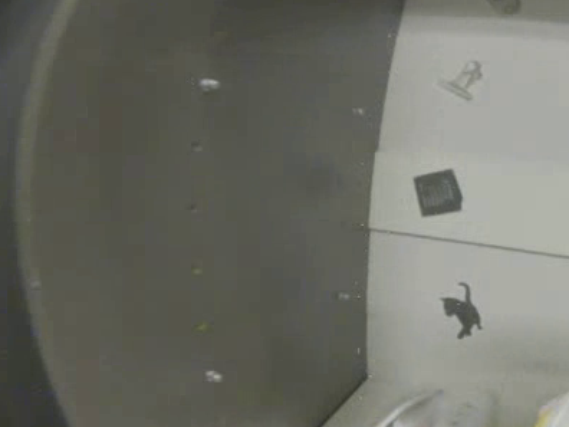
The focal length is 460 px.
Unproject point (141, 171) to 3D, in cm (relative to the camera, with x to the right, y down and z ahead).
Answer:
(-7.2, -2.4, 21.3)

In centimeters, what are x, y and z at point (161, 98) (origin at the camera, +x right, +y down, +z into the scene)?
(-6.7, -6.3, 21.4)

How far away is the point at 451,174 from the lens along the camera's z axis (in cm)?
35.1

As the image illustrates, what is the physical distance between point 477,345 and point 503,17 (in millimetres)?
322

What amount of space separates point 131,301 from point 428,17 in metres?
0.34

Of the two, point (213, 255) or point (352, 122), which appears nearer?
point (213, 255)

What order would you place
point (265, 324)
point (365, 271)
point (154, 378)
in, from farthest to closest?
point (365, 271) > point (265, 324) > point (154, 378)

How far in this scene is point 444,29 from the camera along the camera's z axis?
0.36 metres

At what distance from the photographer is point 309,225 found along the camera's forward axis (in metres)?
0.33

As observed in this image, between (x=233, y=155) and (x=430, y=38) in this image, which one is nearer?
(x=233, y=155)

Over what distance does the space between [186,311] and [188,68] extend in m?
0.14

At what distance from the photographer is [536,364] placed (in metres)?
0.32

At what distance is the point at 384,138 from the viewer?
1.263ft

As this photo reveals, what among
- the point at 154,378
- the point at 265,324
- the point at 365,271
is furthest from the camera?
the point at 365,271

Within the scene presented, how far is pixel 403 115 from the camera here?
1.231 feet

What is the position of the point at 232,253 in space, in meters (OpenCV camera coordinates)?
(-0.031, 0.024, 0.265)

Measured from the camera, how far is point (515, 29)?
322 mm

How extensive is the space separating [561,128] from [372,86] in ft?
0.52

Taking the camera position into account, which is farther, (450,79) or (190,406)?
(450,79)

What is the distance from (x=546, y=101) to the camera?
30.8 cm

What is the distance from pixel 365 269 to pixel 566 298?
6.81 inches

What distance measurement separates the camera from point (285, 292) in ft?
1.00

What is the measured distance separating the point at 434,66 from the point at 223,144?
0.686ft
